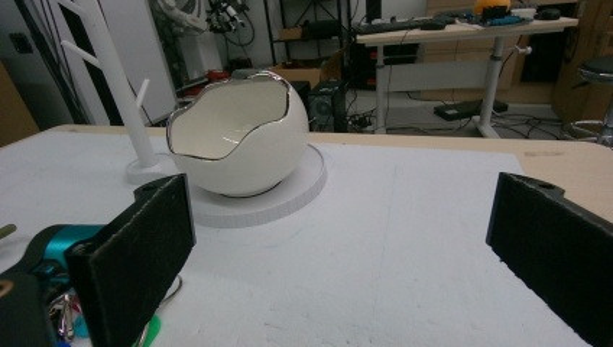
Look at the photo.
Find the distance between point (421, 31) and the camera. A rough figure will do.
1.3 m
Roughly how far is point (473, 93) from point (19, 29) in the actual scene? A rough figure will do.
2.6 m
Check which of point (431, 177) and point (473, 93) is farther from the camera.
point (473, 93)
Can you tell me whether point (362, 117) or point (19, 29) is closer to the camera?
point (19, 29)
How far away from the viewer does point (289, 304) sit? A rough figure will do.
0.2 m
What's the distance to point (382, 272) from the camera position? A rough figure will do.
0.2 m
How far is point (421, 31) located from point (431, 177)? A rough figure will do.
1.2 m
